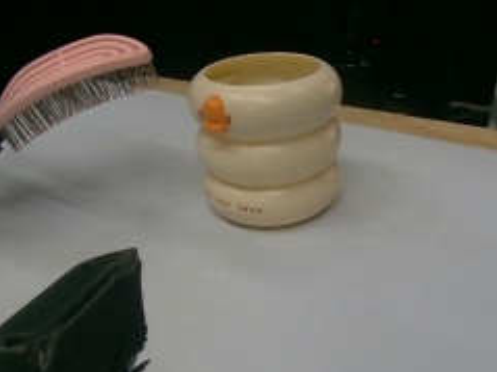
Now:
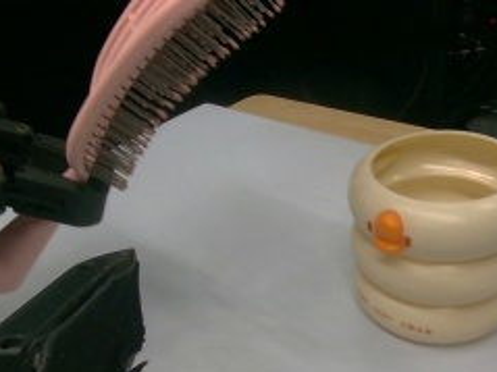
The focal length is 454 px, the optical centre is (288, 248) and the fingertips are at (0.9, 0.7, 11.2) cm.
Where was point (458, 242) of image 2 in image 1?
[271, 118]
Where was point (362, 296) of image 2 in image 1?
[208, 192]
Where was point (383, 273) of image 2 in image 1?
[218, 159]
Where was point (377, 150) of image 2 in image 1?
[214, 64]
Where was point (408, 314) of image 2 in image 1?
[243, 197]
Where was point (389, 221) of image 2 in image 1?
[213, 103]
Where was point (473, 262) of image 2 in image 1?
[289, 141]
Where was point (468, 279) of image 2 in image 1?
[288, 159]
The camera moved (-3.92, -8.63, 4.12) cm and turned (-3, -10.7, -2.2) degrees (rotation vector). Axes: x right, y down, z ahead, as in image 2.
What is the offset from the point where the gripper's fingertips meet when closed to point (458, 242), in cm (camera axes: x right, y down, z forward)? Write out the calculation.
Match in image 1: (271, 118)
Lens distortion: small
Corrected for the turn = (271, 118) rotated by (3, 10.7, 2.2) degrees = (362, 91)
Shift in y = 91 - 242 = -151 px
Pixels from centre = 91 - 248 = -157 px
Depth = (focal length * move down - pixels from centre * move ahead) / shift = (454 * (-8.63) - (-157) * 4.12) / (-151) = (-3918.02 - (-646.84)) / (-151) = -3271.18 / (-151) = 21.7 cm
Right of the camera = (x - centre x) * depth / focal length = (458 - 288) * 21.7 / 454 = 8.1 cm
Down from the camera = (y - centre y) * depth / focal length = (242 - 248) * 21.7 / 454 = -0.3 cm
From the fingertips = (right, down, depth) - fingertips = (8.1, -0.3, 21.7) - (0.9, 0.7, 11.2) = (7.2, -1.0, 10.5) cm
Between the fingers? no
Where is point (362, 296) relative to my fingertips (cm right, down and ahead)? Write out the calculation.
Match in image 1: (208, 192)
Lens distortion: small
Corrected for the turn = (208, 192) rotated by (3, 10.7, 2.2) degrees = (296, 167)
Shift in y = 167 - 296 = -129 px
Pixels from centre = 167 - 248 = -81 px
Depth = (focal length * move down - pixels from centre * move ahead) / shift = (454 * (-8.63) - (-81) * 4.12) / (-129) = (-3918.02 - (-333.72)) / (-129) = -3584.3 / (-129) = 27.8 cm
Right of the camera = (x - centre x) * depth / focal length = (362 - 288) * 27.8 / 454 = 4.5 cm
Down from the camera = (y - centre y) * depth / focal length = (296 - 248) * 27.8 / 454 = 2.9 cm
From the fingertips = (right, down, depth) - fingertips = (4.5, 2.9, 27.8) - (0.9, 0.7, 11.2) = (3.6, 2.2, 16.6) cm
Between the fingers? no
